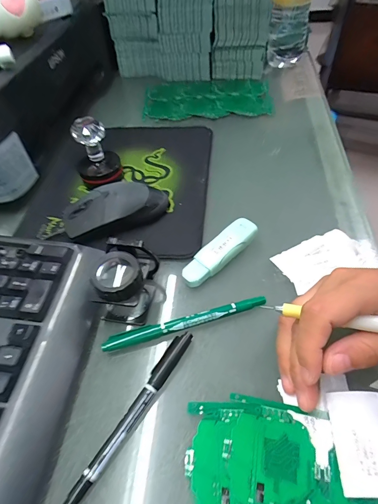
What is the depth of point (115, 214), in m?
0.32
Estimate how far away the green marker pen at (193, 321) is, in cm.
25.9
